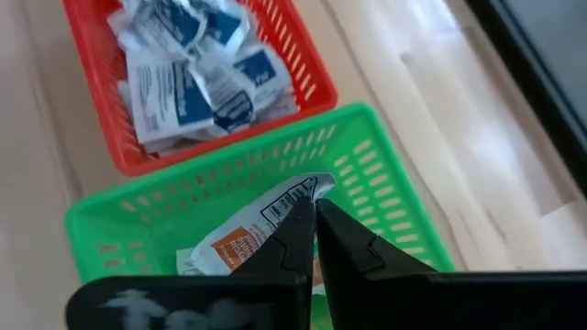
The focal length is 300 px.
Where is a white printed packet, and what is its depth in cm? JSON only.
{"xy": [237, 238], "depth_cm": 13.2}
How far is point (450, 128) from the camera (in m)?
0.238
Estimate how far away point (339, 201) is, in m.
0.202
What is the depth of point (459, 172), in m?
0.229
